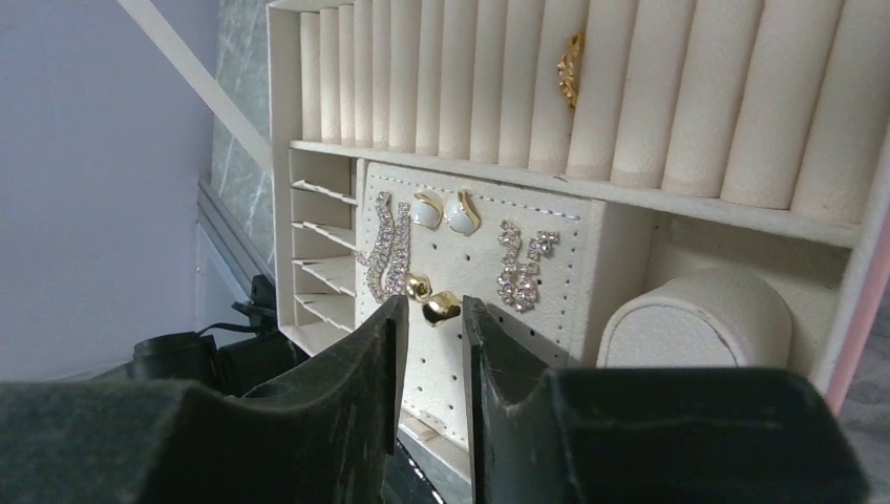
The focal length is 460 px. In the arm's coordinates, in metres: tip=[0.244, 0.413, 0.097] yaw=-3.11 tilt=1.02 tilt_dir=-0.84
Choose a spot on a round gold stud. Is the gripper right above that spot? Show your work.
Round gold stud: at (417, 284)
Where the gripper would land: (449, 303)
Gap right in the picture ≈ -0.021 m
Gap up in the picture ≈ 0.003 m
Picture right, in the arm's axes = (cos(yaw), sin(yaw)) = (cos(-3.11), sin(-3.11)) = (-1.000, -0.032)
Picture up, in the arm's axes = (-sin(yaw), cos(yaw)) = (0.032, -1.000)
Move = gap right * picture right + gap up * picture up = -0.021 * (-1.000, -0.032) + 0.003 * (0.032, -1.000) = (0.021, -0.002) m
Target = tip + move = (0.244, 0.413) + (0.021, -0.002) = (0.265, 0.411) m
Length of the move = sqrt(0.021^2 + (-0.002)^2) = 0.021 m
Lined up (within 0.02 m)? 0.021 >= 0.02, so no
